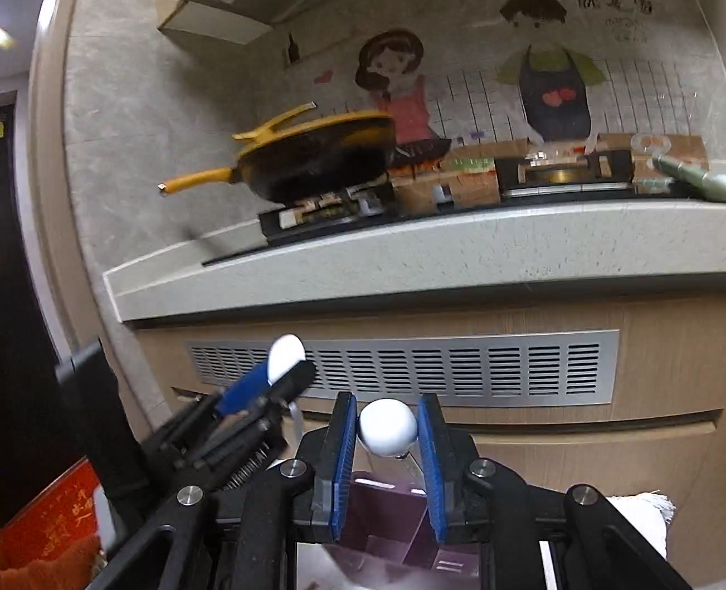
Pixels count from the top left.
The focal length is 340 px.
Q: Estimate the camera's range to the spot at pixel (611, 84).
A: 528 millimeters
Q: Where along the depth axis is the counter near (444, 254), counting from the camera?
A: 263 millimeters
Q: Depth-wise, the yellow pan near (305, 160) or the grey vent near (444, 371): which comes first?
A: the grey vent
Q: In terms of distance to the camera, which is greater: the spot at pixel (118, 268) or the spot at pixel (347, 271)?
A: the spot at pixel (118, 268)
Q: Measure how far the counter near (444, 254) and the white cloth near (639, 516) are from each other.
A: 369 millimeters
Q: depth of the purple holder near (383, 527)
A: 320 millimeters
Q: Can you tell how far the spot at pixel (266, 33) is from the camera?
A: 830 millimeters
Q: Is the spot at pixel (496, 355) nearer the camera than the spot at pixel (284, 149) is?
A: yes
